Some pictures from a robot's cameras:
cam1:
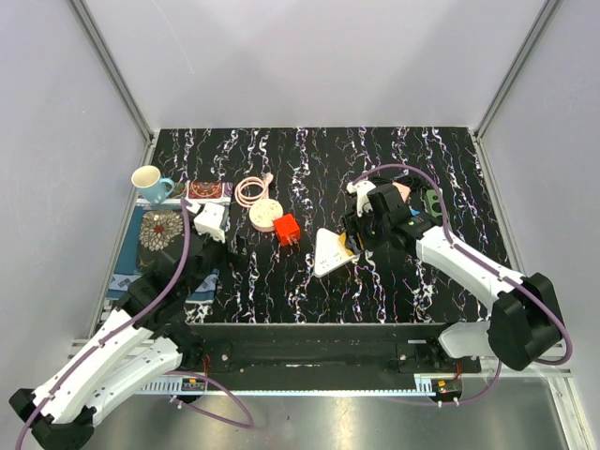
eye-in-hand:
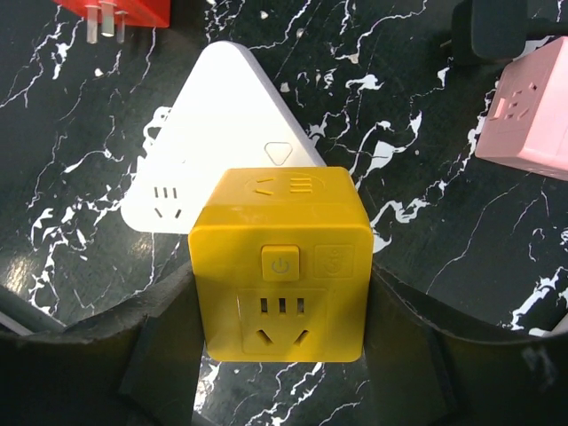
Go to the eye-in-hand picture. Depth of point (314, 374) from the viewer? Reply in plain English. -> Looks like 10.6 inches.
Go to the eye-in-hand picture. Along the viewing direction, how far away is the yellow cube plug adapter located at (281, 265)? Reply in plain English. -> The camera is 4.3 inches from the yellow cube plug adapter located at (281, 265).
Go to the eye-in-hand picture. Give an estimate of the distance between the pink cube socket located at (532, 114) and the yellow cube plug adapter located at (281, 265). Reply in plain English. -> roughly 6.0 inches
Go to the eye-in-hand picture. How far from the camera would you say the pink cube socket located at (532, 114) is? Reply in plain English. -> Looks like 6.7 inches.
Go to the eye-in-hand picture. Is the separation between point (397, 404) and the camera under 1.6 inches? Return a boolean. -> false
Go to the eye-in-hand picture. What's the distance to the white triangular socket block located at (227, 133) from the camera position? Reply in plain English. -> Close to 7.9 inches.
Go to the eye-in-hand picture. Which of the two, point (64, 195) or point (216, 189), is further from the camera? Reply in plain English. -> Looks like point (64, 195).
